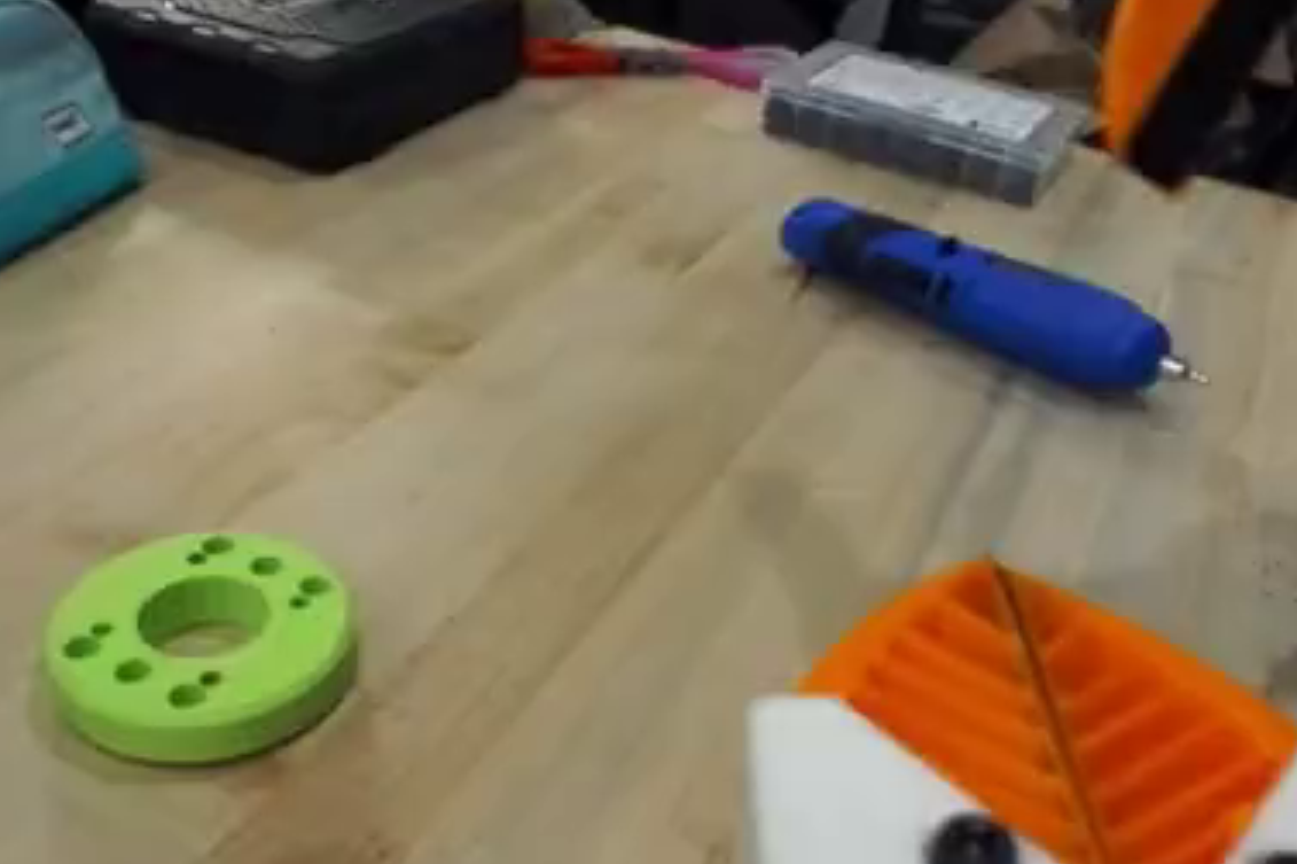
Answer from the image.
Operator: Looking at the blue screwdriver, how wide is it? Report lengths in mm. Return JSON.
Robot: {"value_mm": 44}
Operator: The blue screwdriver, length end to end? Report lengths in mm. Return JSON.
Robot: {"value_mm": 219}
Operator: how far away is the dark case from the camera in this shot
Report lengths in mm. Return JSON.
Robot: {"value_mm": 671}
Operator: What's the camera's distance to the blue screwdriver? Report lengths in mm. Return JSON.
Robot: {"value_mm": 603}
